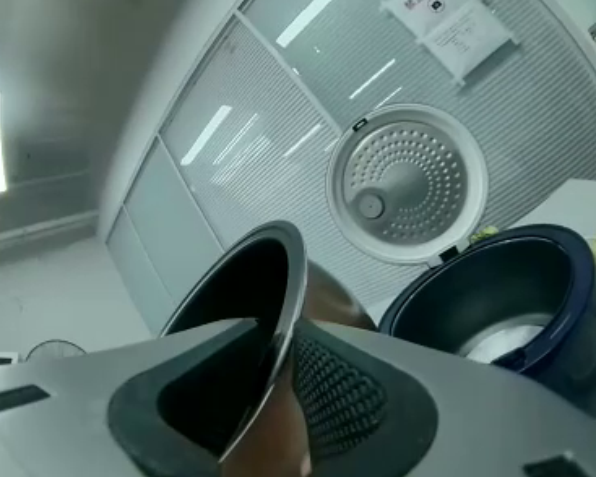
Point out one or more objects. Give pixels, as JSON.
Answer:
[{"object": "dark blue rice cooker", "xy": [522, 307]}]

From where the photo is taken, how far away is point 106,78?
5.692ft

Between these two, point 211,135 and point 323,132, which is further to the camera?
point 211,135

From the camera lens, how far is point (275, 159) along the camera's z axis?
1251mm

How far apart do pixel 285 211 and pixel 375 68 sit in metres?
0.841

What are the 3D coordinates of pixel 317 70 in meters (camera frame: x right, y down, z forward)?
(0.106, -0.786, 0.992)

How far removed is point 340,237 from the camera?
1236 millimetres

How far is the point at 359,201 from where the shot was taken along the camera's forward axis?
0.428m

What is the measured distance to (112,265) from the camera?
2.803 m

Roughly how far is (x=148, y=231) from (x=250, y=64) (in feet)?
5.785

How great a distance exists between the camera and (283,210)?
1332 millimetres

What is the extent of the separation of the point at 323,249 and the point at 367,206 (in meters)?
0.891

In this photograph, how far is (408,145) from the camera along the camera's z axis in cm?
37.6

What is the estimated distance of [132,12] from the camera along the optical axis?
4.335 feet

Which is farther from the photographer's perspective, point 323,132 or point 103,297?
point 103,297

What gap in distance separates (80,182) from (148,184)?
1.481 m

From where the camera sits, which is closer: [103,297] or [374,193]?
[374,193]

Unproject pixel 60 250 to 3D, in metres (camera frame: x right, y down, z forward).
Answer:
(-3.091, 0.284, 2.422)
